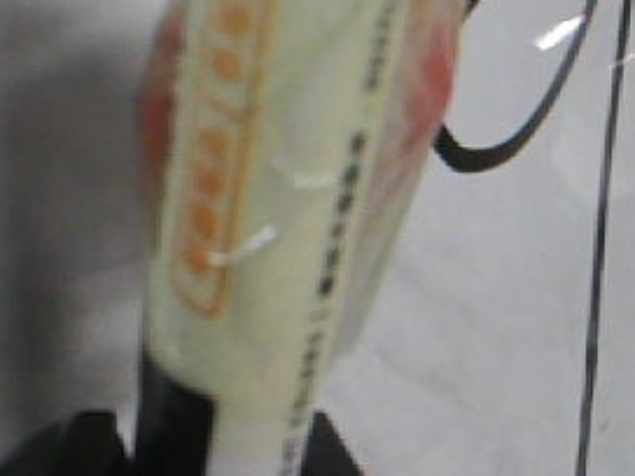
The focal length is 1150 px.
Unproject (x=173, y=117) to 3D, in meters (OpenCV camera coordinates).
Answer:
(-0.009, -0.008, 0.075)

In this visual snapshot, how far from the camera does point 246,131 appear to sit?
0.232ft

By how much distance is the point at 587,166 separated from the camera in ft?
0.567

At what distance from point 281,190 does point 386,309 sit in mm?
78

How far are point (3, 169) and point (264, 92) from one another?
0.043 meters

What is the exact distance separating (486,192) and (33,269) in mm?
70

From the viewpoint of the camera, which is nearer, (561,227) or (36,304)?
(36,304)

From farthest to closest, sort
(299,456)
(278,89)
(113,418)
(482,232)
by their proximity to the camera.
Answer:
(482,232), (113,418), (299,456), (278,89)

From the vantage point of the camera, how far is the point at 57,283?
0.111 metres

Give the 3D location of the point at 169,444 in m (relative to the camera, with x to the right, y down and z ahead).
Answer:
(-0.011, 0.015, 0.086)

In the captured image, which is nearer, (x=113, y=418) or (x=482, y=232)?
(x=113, y=418)

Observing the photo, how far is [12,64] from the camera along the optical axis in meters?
0.101

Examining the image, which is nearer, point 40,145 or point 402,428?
point 40,145

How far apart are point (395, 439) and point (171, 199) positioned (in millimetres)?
89

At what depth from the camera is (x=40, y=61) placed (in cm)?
10.3

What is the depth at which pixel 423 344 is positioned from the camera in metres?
0.157

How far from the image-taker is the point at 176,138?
75 mm

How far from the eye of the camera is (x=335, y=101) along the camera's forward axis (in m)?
0.069

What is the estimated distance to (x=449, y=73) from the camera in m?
0.130

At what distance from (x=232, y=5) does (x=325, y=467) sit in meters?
0.048

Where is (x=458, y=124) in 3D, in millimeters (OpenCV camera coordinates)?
(18, -14, 148)

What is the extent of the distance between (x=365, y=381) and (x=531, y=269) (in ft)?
0.113

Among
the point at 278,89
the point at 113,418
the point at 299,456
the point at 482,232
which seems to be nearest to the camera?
the point at 278,89
